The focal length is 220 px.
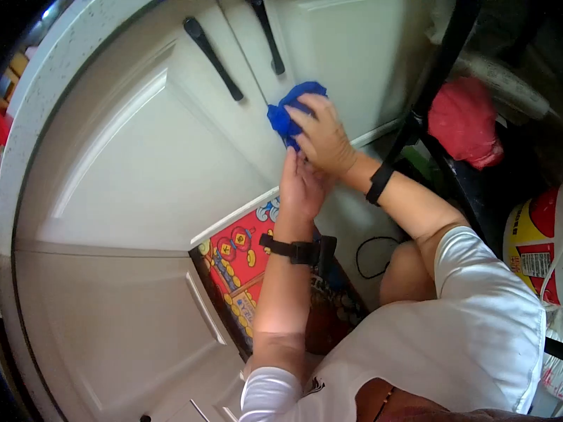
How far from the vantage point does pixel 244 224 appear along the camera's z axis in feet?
2.640

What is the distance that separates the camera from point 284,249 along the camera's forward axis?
34.9 centimetres

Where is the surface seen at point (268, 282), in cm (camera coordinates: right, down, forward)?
(-2.3, 11.6, 34.0)

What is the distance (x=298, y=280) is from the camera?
342 millimetres

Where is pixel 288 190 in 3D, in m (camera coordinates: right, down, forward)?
(0.011, -0.034, 0.366)

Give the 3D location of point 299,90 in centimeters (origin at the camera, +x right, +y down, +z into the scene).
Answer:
(2.4, -18.2, 29.0)

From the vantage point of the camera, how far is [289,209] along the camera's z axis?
1.184 feet

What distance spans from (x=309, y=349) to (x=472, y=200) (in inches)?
27.05

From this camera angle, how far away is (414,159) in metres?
0.469

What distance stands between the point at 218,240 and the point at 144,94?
70.1 centimetres

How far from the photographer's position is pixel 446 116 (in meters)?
0.216

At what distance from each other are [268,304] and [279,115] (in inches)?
11.65

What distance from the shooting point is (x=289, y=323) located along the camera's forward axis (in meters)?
0.318

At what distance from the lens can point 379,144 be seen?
66.3 centimetres

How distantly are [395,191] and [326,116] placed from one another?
0.159 m

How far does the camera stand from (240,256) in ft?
2.575
